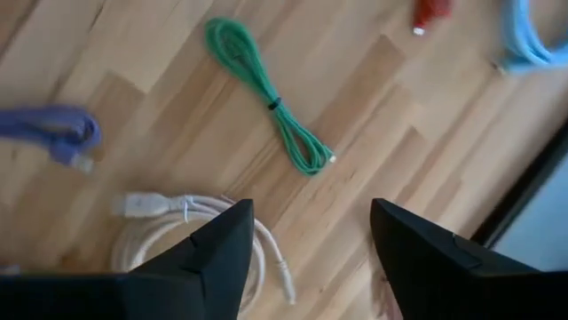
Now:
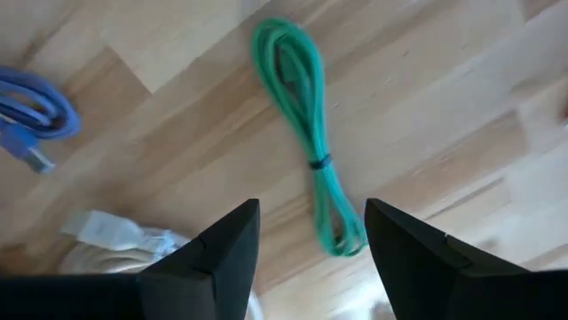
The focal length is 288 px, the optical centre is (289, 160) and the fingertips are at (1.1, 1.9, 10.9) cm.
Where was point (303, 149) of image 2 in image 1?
[262, 98]
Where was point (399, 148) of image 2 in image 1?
[323, 81]
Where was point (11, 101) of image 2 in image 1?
[54, 128]
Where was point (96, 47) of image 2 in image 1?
[101, 73]
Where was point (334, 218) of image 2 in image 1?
[300, 144]
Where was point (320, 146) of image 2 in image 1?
[271, 92]
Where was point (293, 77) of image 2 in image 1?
[238, 52]
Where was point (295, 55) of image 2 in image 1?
[234, 36]
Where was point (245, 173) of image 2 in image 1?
[228, 132]
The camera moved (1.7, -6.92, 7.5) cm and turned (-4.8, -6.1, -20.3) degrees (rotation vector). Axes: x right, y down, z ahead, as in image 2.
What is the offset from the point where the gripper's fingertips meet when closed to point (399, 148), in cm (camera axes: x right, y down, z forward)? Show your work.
Same point in image 1: (323, 81)
Lens distortion: small
Corrected for the turn = (323, 81) rotated by (4.8, 6.1, 20.3) degrees = (386, 76)
Parallax in y = 76 − 148 = -72 px
Pixels from centre = 76 − 160 = -84 px
Depth = (focal length × move down − pixels from centre × move ahead) ÷ parallax = (288 × (-6.92) − (-84) × 7.5) ÷ (-72) = (-1992.96 − (-630)) ÷ (-72) = -1362.96 ÷ (-72) = 18.9 cm
Right of the camera = (x − centre x) × depth ÷ focal length = (399 − 289) × 18.9 ÷ 288 = 7.2 cm
Down from the camera = (y − centre y) × depth ÷ focal length = (148 − 160) × 18.9 ÷ 288 = -0.8 cm
From the fingertips = (right, down, depth) − fingertips = (7.2, -0.8, 18.9) − (1.1, 1.9, 10.9) = (6.1, -2.7, 8.0) cm
Would closing now pinch that exact spot? no
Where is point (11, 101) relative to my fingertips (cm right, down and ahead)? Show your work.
Same point in image 1: (54, 128)
Lens distortion: small
Corrected for the turn = (54, 128) rotated by (4.8, 6.1, 20.3) degrees = (124, 36)
Parallax in x = 124 − 11 = 113 px
Pixels from centre = 124 − 289 = -165 px
Depth = (focal length × move right − pixels from centre × move ahead) ÷ parallax = (288 × 1.7 − (-165) × 7.5) ÷ 113 = (489.6 − (-1237.5)) ÷ 113 = 1727.1 ÷ 113 = 15.3 cm
Right of the camera ≈ -15.0 cm
Down from the camera ≈ -3.2 cm
From the fingertips = (right, down, depth) − fingertips = (-15.0, -3.2, 15.3) − (1.1, 1.9, 10.9) = (-16.1, -5.1, 4.4) cm
Would closing now pinch that exact spot? no
